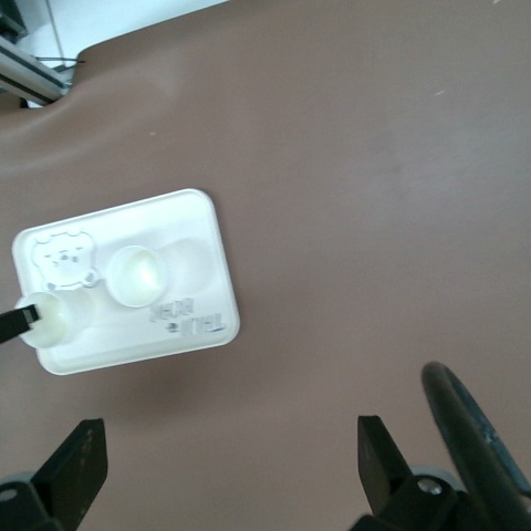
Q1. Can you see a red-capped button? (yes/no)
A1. no

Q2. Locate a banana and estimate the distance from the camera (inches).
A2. banana not found

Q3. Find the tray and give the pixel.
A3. <208, 321>

